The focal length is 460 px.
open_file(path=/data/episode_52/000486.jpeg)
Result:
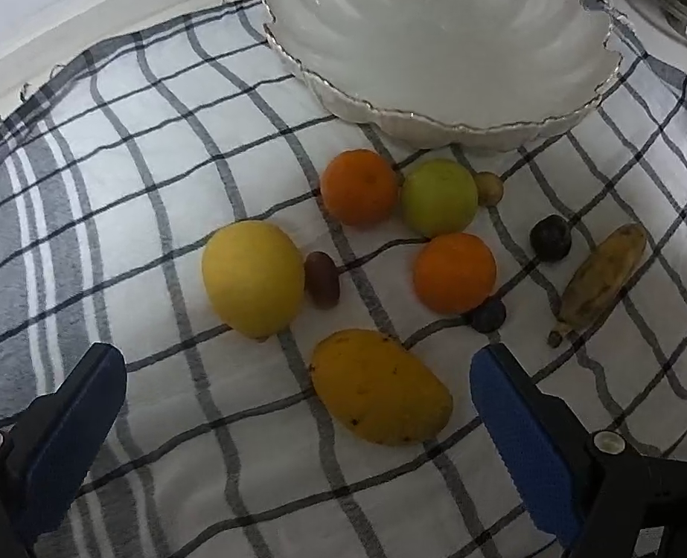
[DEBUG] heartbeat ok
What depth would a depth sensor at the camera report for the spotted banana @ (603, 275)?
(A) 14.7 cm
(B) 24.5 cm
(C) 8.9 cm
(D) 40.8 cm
B
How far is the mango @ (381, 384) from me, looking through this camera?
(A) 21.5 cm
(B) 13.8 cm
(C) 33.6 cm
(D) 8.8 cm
A
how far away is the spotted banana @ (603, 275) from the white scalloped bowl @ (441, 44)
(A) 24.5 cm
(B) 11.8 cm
A
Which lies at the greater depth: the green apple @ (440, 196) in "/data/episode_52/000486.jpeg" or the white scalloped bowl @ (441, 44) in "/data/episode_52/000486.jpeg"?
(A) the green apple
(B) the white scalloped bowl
B
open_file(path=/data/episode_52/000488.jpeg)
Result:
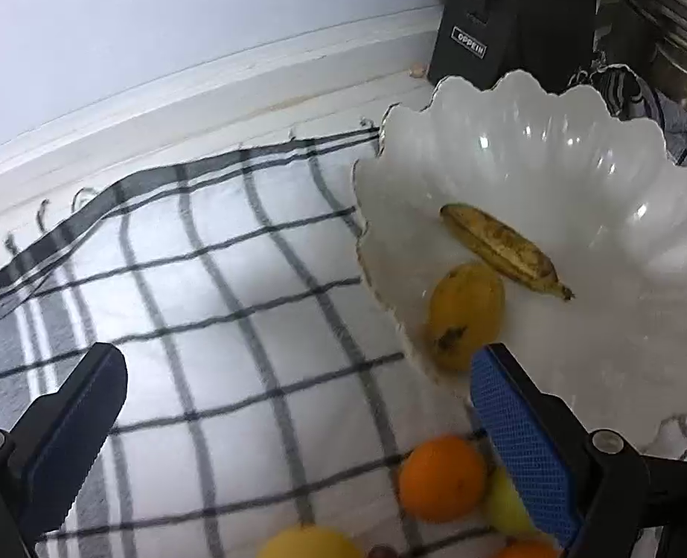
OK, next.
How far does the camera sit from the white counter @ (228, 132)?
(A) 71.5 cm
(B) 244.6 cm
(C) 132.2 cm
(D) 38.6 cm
D
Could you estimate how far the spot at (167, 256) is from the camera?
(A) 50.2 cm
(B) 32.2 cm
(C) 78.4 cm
B
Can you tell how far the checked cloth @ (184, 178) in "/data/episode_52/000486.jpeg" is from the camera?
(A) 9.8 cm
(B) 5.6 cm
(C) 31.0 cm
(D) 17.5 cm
C
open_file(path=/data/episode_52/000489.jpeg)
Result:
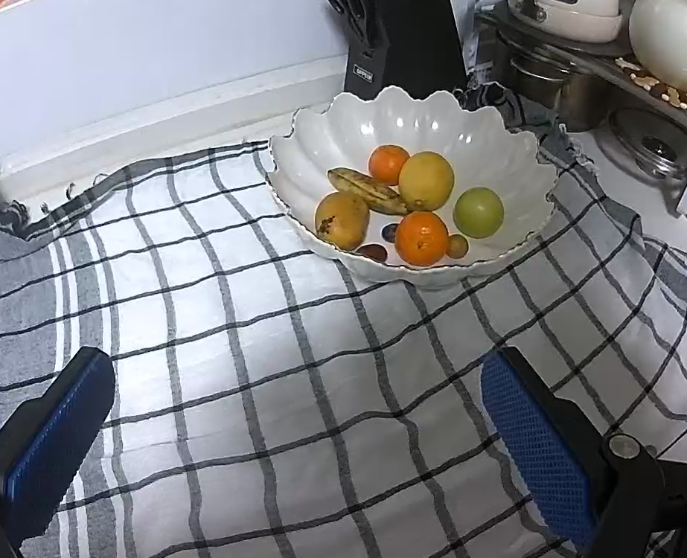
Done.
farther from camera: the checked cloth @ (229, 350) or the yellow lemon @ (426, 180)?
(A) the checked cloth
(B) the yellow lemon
B
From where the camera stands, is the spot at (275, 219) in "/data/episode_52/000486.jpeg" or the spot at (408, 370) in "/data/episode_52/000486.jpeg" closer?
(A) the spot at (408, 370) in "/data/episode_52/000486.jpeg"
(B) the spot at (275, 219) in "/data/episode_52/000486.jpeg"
A
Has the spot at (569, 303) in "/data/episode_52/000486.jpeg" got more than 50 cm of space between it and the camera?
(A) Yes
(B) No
B
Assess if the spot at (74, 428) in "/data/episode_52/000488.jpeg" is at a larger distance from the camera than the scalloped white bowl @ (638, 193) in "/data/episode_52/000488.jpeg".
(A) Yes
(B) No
B
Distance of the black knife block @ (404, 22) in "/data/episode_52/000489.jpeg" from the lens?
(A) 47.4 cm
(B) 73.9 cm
A
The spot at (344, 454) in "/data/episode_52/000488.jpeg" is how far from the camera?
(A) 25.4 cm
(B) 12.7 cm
A
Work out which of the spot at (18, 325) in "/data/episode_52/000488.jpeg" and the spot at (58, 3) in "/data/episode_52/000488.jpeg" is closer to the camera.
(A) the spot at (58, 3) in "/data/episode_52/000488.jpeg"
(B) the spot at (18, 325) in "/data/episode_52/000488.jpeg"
A
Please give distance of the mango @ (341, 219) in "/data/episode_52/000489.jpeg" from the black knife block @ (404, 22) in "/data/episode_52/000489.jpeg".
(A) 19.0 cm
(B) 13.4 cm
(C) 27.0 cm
C
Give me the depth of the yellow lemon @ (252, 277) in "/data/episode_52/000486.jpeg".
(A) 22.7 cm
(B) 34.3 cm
A
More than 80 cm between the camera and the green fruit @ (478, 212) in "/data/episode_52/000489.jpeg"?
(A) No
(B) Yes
A
